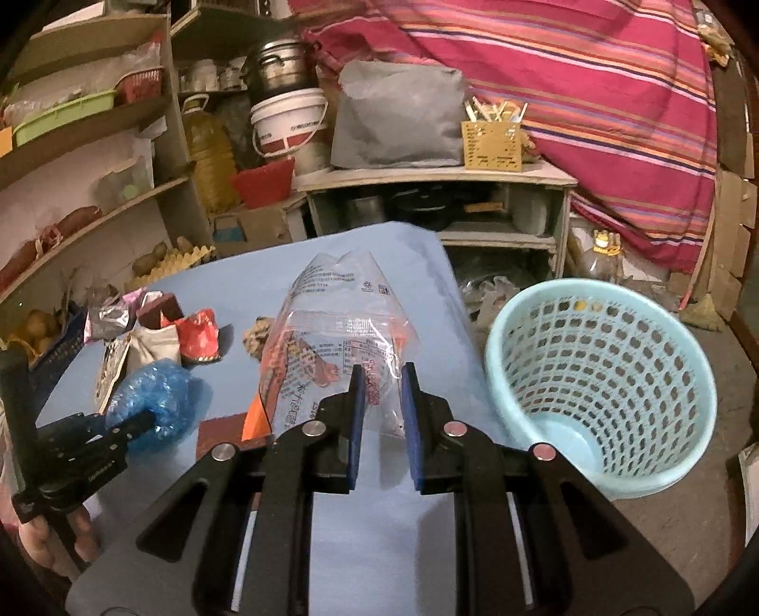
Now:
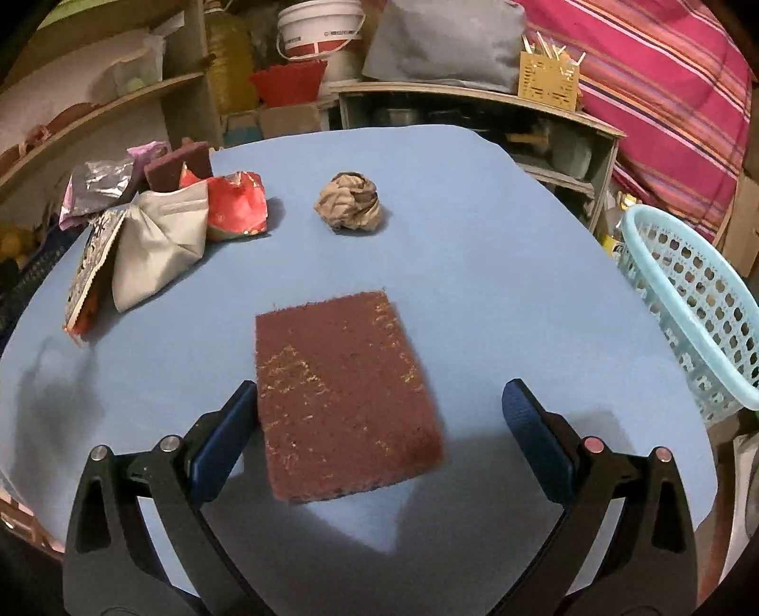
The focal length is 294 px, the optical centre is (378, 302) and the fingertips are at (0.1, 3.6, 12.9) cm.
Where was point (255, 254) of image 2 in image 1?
[210, 376]
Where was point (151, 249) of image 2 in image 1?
[147, 369]
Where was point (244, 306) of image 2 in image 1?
[200, 413]
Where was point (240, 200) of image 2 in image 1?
[201, 334]
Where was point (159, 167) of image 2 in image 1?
[145, 314]
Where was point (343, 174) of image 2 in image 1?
[258, 319]
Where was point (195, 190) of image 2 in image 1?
[170, 331]
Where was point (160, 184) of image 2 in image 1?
[147, 324]
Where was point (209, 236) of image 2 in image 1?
[184, 361]
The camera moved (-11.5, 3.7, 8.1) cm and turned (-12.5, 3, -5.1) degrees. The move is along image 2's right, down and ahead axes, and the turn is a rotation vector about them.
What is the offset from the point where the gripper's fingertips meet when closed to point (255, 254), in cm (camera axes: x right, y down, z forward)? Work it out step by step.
In image 1: (210, 376)
Lens distortion: too large to triangulate
Depth ≈ 19.4 cm
Right of the camera ≈ -8.8 cm
Down from the camera ≈ -3.4 cm
From the fingertips = (right, down, depth) - fingertips = (-8.8, -3.4, 19.4) - (0.1, 3.6, 12.9) = (-8.9, -7.0, 6.5) cm
Would closing now pinch that exact spot? no
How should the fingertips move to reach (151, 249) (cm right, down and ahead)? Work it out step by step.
In image 1: (147, 369)
Lens distortion: too large to triangulate
Depth ≈ 16.6 cm
Right of the camera ≈ -16.8 cm
Down from the camera ≈ -3.9 cm
From the fingertips = (right, down, depth) - fingertips = (-16.8, -3.9, 16.6) - (0.1, 3.6, 12.9) = (-16.9, -7.5, 3.7) cm
Would closing now pinch that exact spot? no
